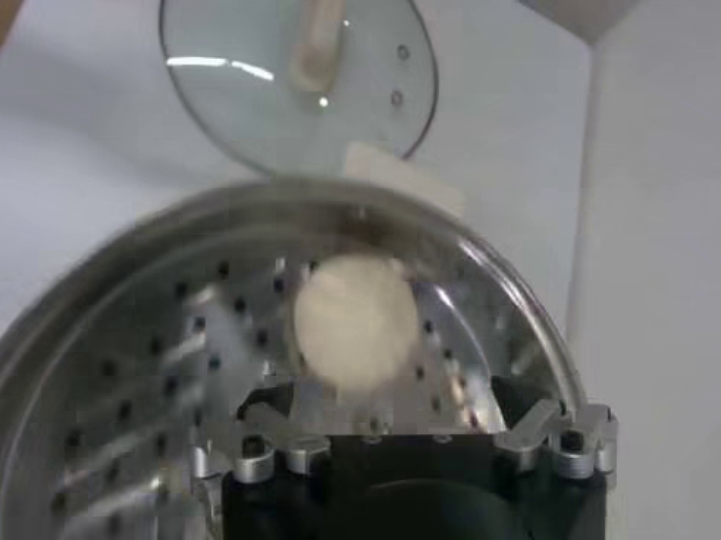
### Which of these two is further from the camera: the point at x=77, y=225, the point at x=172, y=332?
point at x=77, y=225

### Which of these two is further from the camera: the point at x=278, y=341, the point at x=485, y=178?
point at x=485, y=178

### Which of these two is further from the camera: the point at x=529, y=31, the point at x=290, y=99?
point at x=529, y=31

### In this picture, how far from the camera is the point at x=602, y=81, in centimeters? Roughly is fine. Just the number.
63

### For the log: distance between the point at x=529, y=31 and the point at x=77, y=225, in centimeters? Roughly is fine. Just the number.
56

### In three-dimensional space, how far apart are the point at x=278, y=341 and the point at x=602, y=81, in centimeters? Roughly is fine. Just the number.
59

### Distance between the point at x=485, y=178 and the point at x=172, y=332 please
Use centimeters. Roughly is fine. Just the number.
40

